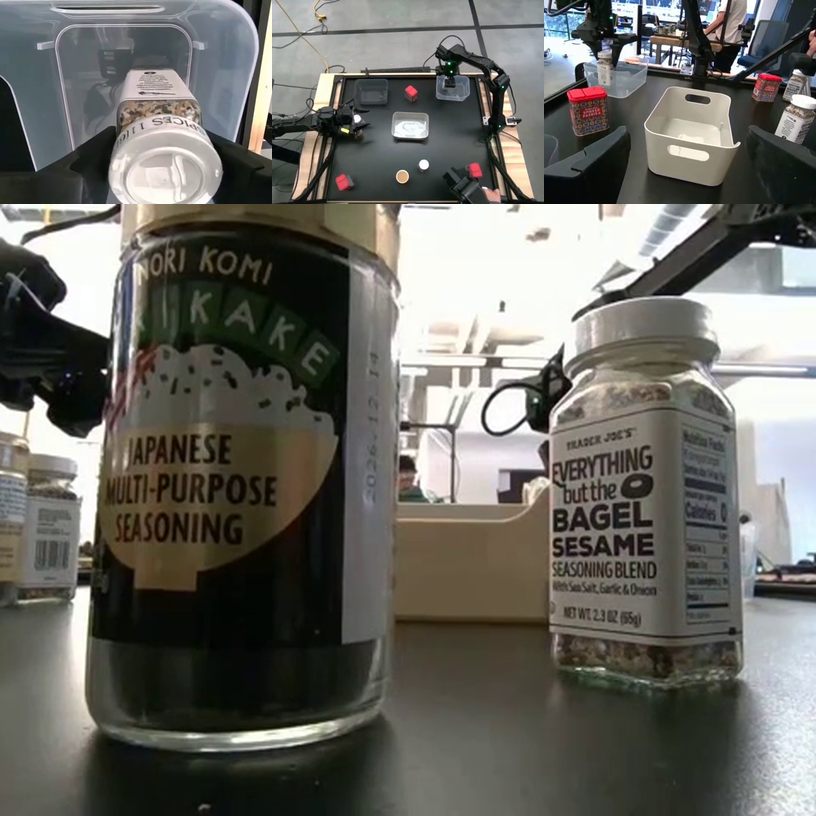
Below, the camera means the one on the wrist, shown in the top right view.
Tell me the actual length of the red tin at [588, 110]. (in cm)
roughly 10.1 centimetres
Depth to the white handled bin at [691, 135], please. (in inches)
roughly 16.9 inches
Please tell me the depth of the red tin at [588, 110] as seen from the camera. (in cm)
roughly 37.3 centimetres
